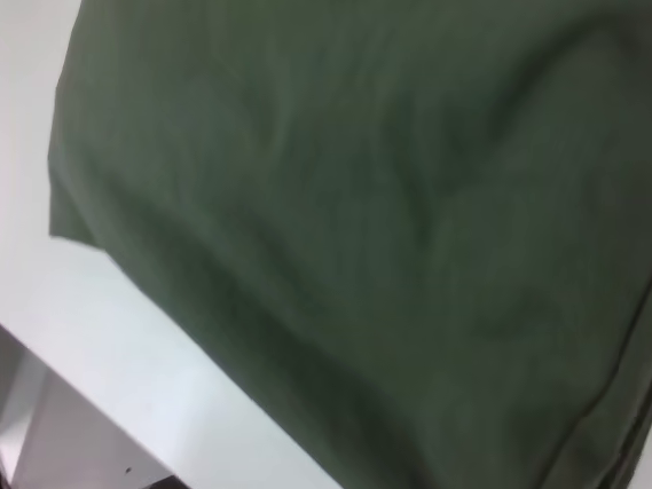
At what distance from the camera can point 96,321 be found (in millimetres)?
336

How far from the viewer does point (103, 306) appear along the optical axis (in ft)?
1.089

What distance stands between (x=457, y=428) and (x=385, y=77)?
0.397 feet

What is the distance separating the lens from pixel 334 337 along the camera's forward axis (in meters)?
0.255

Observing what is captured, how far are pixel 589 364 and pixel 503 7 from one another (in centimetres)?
11.1

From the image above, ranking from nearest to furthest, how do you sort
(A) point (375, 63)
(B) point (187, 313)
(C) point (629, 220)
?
(C) point (629, 220) → (A) point (375, 63) → (B) point (187, 313)

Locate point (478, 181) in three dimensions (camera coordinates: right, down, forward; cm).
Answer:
(4.9, -2.0, 22.4)

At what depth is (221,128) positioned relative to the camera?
28.2 cm

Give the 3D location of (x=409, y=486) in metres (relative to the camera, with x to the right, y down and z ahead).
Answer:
(0.029, 0.084, 0.241)

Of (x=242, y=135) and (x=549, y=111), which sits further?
(x=242, y=135)

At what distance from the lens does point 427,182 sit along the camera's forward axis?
233 mm

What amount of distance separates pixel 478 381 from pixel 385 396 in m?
0.036

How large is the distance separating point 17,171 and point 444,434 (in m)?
0.258

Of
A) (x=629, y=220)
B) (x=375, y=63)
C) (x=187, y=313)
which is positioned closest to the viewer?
(x=629, y=220)

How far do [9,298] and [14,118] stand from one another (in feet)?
0.310

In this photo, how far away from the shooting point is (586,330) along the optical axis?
207 mm

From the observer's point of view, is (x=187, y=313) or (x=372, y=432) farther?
(x=187, y=313)

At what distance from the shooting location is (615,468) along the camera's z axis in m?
0.207

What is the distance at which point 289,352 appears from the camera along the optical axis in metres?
0.267

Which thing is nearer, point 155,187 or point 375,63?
point 375,63

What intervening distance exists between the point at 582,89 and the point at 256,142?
12.3 cm

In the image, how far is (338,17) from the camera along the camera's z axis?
250 mm

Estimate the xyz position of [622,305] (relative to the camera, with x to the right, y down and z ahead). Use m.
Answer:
(0.086, 0.018, 0.202)
